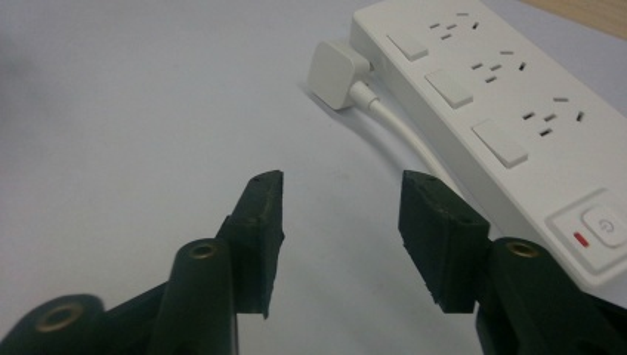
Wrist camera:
the surface at column 426, row 76 distance from lens (centimeters): 20
d(the surface at column 571, row 113, the surface at column 426, row 76) (centimeters): 8
the surface at column 402, row 268 observed depth (centimeters): 17
camera range to the surface at column 287, row 237 (centimeters): 18
farther of the surface at column 488, row 306 and the surface at column 343, row 110: surface at column 343, row 110
the surface at column 388, row 311 depth estimate (centimeters): 16
distance from the surface at column 488, row 306 to the surface at column 388, row 311 (centimeters): 10
